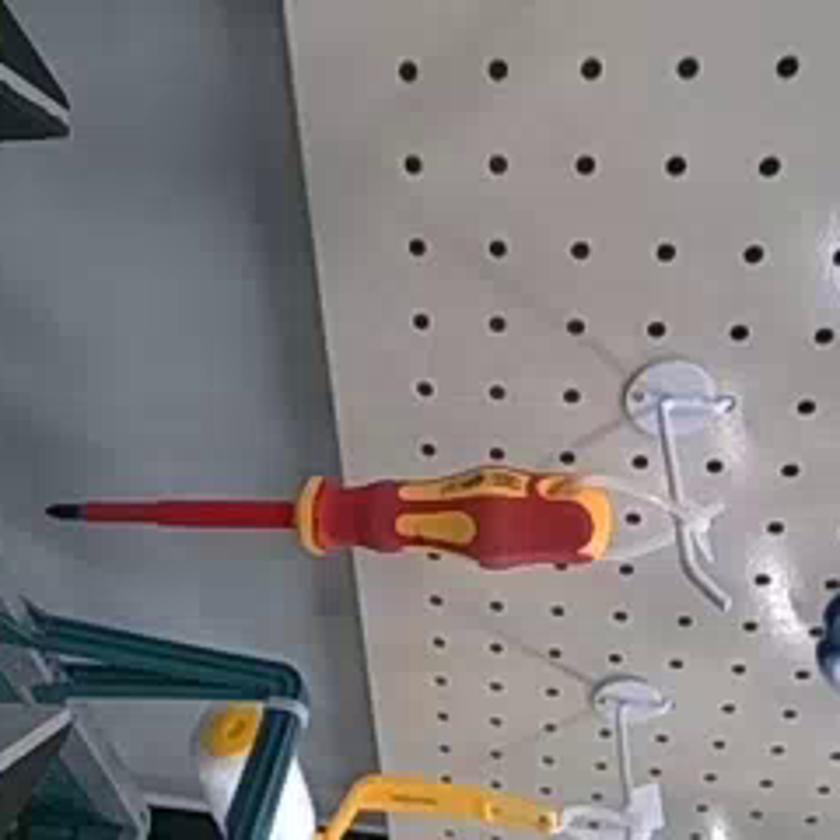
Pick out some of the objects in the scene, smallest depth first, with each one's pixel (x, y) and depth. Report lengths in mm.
- red yellow screwdriver: [491, 516], 228 mm
- white wall hook: [670, 400], 283 mm
- white yellow bottle: [225, 736], 322 mm
- yellow handled tool: [376, 792], 346 mm

